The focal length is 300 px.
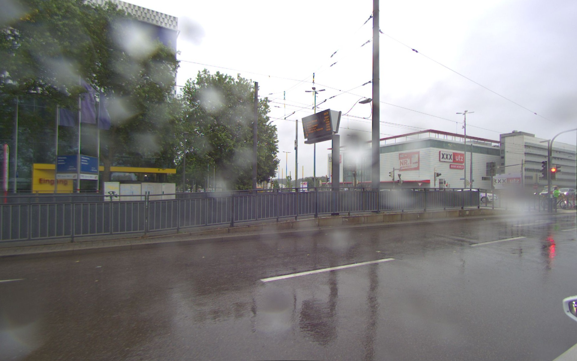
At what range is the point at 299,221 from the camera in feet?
29.9

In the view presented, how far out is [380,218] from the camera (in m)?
11.1

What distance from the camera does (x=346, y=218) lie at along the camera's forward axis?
10.1m

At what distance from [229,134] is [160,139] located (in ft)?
31.8

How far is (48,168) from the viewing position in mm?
45009

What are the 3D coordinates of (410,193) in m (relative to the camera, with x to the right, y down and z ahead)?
(4.93, 0.44, 12.13)

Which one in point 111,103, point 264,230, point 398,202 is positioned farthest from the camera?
point 111,103

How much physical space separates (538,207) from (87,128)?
40.5m

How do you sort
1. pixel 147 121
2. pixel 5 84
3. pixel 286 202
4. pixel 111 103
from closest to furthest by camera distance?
pixel 286 202 → pixel 5 84 → pixel 111 103 → pixel 147 121

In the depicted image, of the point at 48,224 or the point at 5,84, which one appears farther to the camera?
the point at 5,84

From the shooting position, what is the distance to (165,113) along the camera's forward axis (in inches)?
1194

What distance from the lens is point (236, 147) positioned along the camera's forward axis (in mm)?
35904

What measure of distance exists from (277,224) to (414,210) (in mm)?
6341

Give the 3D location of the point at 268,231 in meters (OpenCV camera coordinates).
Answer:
(-0.62, 1.29, 8.21)

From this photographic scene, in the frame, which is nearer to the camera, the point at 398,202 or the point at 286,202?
the point at 286,202

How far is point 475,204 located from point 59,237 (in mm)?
16576

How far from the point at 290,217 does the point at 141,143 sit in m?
28.9

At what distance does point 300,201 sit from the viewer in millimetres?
9383

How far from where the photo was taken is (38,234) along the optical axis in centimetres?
601

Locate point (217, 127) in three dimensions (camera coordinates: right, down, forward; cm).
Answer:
(-907, -656, 3670)

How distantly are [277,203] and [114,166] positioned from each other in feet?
160

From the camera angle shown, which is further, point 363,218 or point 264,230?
point 363,218

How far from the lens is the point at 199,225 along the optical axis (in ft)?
26.0
